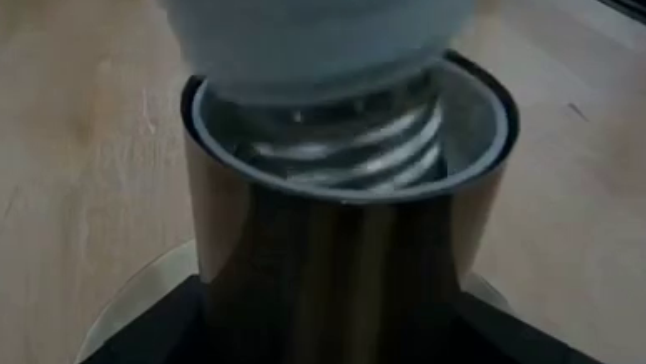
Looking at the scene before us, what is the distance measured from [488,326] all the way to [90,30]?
10.22 inches

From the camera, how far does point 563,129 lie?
22.2 centimetres

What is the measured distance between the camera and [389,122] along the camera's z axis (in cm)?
6.4

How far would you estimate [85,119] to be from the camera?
202 mm

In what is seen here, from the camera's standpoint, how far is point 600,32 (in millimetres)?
305

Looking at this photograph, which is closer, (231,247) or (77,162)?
(231,247)

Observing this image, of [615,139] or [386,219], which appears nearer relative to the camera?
[386,219]

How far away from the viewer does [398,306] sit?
0.225 feet

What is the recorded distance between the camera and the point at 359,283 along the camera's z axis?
0.212 feet

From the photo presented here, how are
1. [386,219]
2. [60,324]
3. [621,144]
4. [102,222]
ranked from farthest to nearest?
1. [621,144]
2. [102,222]
3. [60,324]
4. [386,219]

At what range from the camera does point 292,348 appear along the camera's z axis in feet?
0.237

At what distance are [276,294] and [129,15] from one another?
0.272 meters

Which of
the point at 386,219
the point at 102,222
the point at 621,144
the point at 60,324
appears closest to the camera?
the point at 386,219

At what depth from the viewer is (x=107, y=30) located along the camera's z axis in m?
0.275

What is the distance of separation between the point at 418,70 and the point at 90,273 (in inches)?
4.50

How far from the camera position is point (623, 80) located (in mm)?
261

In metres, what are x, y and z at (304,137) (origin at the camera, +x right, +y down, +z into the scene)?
(-0.002, -0.005, 0.064)

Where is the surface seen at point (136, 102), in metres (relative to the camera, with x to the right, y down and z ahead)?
(-0.077, -0.033, 0.217)

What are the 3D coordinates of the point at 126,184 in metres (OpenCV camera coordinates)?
(-0.065, 0.001, 0.173)

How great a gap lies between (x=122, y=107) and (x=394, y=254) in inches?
7.01

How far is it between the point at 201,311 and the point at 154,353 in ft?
0.054

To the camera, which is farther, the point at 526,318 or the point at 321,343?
the point at 526,318
